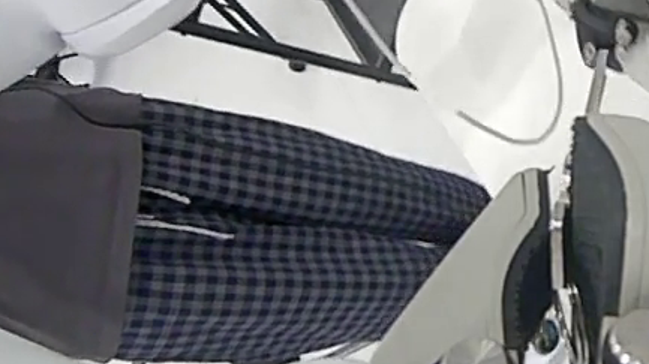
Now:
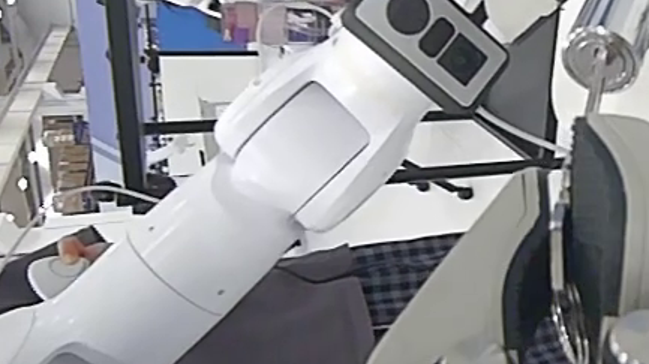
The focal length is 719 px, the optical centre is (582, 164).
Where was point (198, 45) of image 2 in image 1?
out of view
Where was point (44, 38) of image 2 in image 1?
out of view
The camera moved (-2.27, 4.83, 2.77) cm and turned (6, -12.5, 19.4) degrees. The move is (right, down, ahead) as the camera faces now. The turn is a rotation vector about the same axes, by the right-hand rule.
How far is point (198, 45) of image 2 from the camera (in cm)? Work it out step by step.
Match in image 1: out of view, so can't triangulate
Estimated depth ≈ 367.7 cm
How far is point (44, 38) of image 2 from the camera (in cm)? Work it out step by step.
Match in image 1: out of view, so can't triangulate
Estimated depth ≈ 595.4 cm
